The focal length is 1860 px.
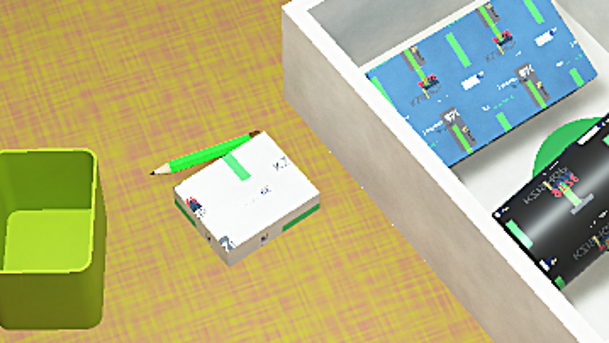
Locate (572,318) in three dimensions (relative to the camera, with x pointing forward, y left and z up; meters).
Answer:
(1.290, -0.184, -0.101)

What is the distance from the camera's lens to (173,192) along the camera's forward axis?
1468 mm

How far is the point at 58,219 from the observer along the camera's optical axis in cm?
147.3

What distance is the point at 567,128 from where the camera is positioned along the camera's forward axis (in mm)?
1490

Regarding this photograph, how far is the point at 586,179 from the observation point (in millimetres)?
1368

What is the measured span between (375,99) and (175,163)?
0.192m

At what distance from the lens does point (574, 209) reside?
4.480 feet

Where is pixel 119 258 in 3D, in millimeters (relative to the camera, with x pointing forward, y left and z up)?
(1456, 144, -68)

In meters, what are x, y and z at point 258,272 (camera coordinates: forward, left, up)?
(1.449, 0.036, -0.078)

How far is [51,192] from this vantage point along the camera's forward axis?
1457mm

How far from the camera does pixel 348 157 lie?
148.1 cm

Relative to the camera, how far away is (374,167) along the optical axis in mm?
1445

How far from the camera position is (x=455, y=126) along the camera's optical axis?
4.747ft
